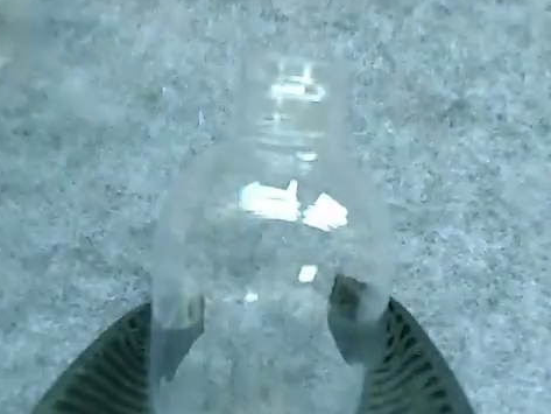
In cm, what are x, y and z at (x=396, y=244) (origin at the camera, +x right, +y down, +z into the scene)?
(3.4, 1.0, 14.6)

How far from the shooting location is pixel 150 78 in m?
0.145

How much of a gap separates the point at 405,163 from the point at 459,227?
24 millimetres

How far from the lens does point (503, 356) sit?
14.4 centimetres

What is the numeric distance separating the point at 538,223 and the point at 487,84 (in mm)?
43

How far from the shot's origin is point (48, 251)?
0.447 ft

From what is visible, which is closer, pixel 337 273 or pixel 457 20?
pixel 337 273

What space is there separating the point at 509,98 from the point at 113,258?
0.402 feet

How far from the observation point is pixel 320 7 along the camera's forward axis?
154 millimetres

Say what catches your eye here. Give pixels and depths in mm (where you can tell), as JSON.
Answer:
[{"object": "grey carpet", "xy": [516, 95], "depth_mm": 156}, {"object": "clear bottle", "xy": [273, 211]}]

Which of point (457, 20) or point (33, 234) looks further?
point (457, 20)

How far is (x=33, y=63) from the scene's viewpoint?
0.143 meters

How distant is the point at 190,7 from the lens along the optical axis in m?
0.150

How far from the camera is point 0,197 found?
13.7cm

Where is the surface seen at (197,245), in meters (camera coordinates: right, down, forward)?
(-0.020, 0.010, 0.136)

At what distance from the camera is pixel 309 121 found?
14.7cm
